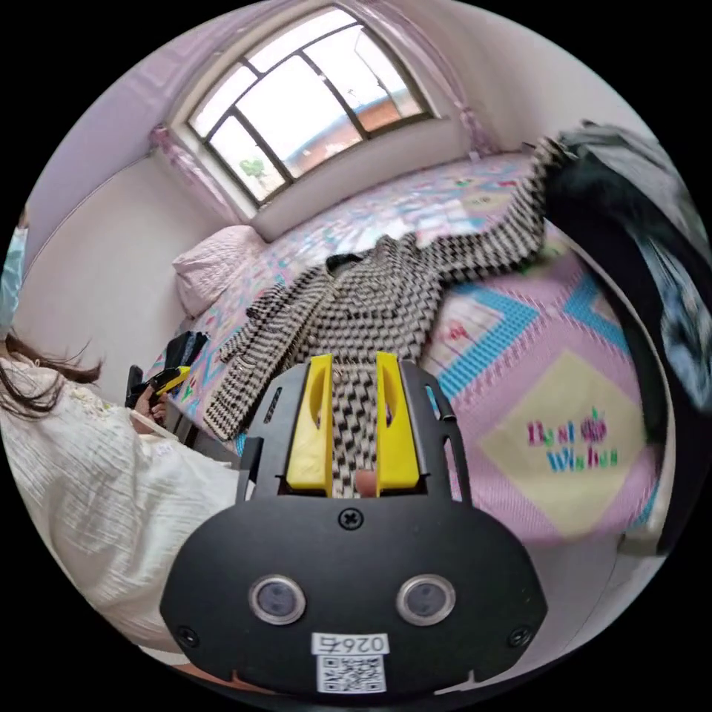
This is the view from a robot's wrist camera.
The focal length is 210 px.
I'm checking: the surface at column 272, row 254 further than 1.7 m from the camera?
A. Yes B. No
B. No

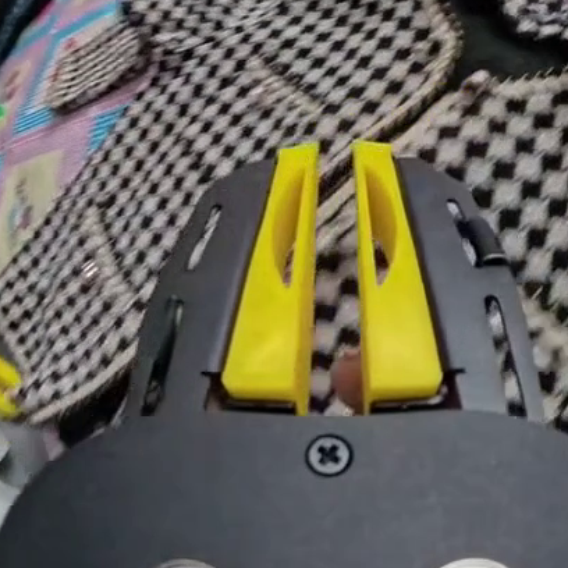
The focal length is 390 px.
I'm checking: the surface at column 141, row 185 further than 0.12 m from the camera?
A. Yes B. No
A. Yes

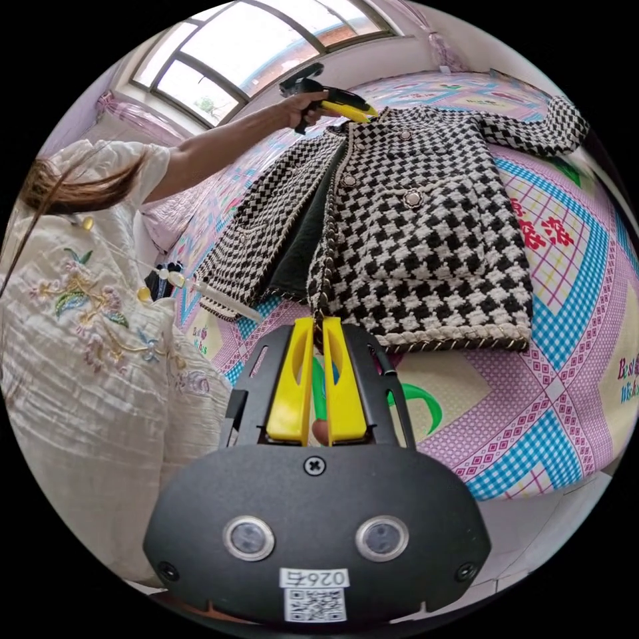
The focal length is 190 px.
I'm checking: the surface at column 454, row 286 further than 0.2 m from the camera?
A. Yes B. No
B. No

